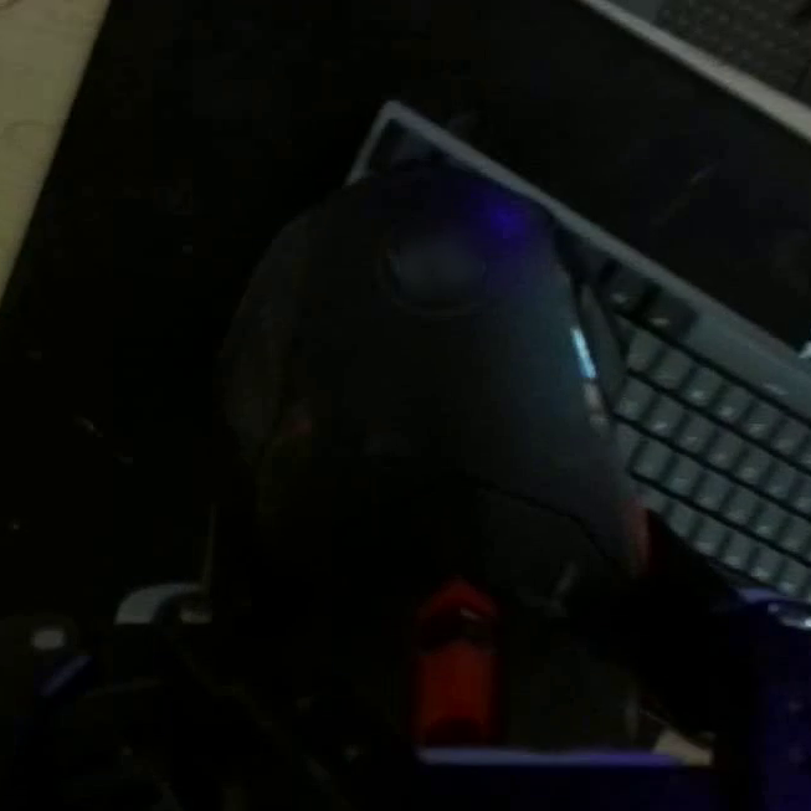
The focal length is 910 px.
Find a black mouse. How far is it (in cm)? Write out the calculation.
Location: (424, 358)
Endpoints: (389, 173), (451, 579)
Apparent size = sqrt((451 - 389)^2 + (579 - 173)^2) = 411 px
True size ≈ 6.3 cm
Depth = focal length * true size / apparent size = 910 * 6.3 / 411 = 13.9 cm
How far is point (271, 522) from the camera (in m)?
0.137
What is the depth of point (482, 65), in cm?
35.7
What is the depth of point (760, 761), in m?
0.090
